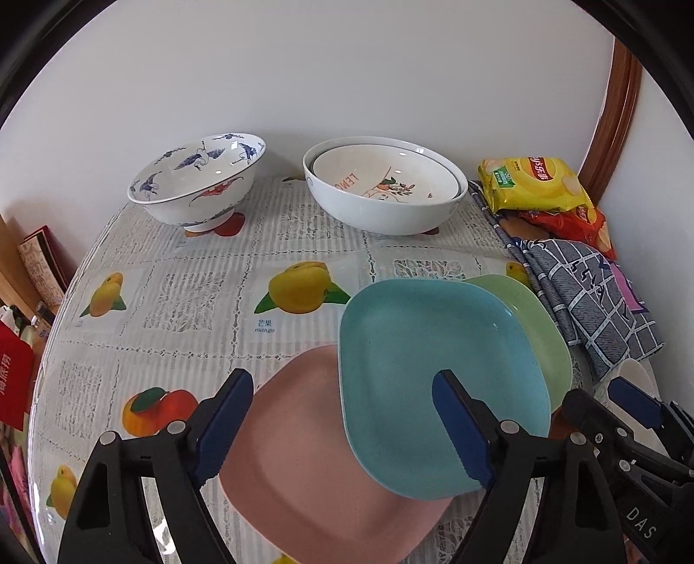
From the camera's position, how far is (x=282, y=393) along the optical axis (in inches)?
6.66

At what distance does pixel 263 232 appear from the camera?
11.54 inches

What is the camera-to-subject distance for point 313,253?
0.898 feet

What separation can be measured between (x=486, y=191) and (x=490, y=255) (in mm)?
116

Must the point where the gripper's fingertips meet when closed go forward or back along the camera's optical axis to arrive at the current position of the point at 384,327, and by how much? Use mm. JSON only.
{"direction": "forward", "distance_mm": 47}

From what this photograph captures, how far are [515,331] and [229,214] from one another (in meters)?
0.331

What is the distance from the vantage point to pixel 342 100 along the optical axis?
0.998 feet

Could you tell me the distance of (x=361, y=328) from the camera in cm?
17.2

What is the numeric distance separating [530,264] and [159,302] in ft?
1.376

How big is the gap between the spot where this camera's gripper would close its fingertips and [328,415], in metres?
0.059

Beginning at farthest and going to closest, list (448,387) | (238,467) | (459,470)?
(238,467)
(459,470)
(448,387)

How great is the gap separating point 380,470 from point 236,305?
7.18 inches

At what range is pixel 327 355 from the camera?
0.180m

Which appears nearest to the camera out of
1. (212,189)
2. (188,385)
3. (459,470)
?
(459,470)

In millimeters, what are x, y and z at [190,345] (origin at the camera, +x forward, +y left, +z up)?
(204, 132, -38)

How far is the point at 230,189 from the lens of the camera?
24.3 centimetres

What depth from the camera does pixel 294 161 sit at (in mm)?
372

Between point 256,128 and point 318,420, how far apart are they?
1.268 ft

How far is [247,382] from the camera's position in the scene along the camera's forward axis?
0.329 ft

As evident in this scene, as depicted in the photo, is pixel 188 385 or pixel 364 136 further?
pixel 364 136

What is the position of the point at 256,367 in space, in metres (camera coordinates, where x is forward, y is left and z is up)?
(0.198, 0.068, -0.051)

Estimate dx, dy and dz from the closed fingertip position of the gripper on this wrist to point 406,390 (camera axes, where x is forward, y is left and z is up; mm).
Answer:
(27, -40, -21)

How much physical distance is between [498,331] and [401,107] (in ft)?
1.137

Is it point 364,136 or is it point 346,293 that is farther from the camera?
point 364,136

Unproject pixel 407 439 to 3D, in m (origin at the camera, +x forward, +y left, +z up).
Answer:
(0.136, -0.037, -0.079)

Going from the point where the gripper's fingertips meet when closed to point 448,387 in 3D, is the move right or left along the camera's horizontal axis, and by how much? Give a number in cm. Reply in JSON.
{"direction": "right", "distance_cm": 4.1}

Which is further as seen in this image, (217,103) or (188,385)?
(217,103)
